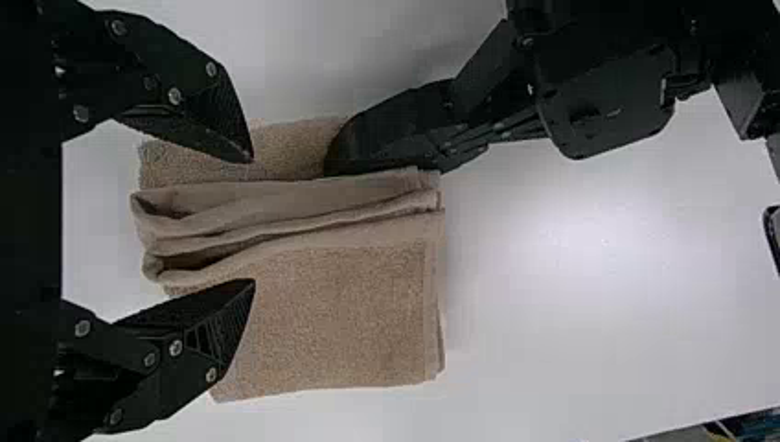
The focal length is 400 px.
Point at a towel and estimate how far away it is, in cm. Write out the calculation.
Pixel: (333, 238)
Edges: (144, 272), (438, 245)
Size in pixels = sqrt((438 - 144)**2 + (272 - 245)**2) = 295 px
Actual size ~ 17.4 cm
Distance from the camera = focal length * actual size / size in pixels = 400 * 17.4 / 295 = 23.6 cm
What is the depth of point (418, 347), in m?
0.292
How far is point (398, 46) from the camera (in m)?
0.228
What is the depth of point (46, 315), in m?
0.092
